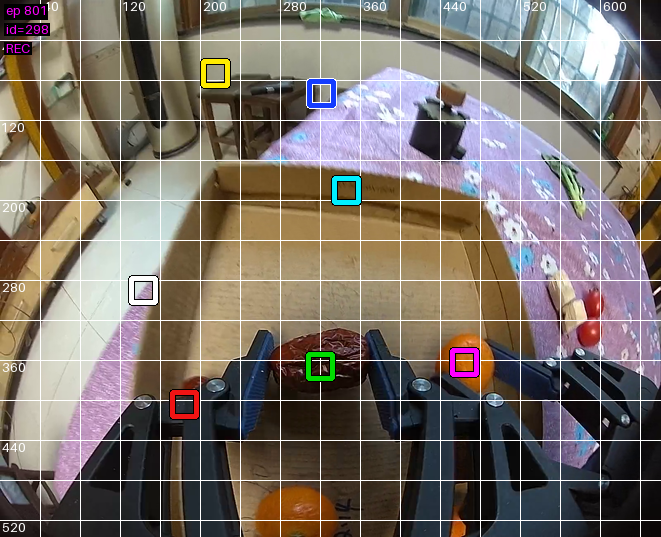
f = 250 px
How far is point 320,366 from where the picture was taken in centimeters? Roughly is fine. Somewhere near 10 cm.
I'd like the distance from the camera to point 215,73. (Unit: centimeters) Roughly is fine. I'd say 118 cm.
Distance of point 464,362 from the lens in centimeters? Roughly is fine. It's about 11 cm away.
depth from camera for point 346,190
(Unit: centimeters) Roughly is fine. Roughly 17 cm.
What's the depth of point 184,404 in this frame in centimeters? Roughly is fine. The camera is 6 cm from point 184,404.
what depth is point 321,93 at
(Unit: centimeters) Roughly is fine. Depth: 114 cm.
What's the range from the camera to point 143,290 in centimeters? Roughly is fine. Point 143,290 sits about 15 cm away.
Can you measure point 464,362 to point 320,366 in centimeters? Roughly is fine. I'd say 7 cm.
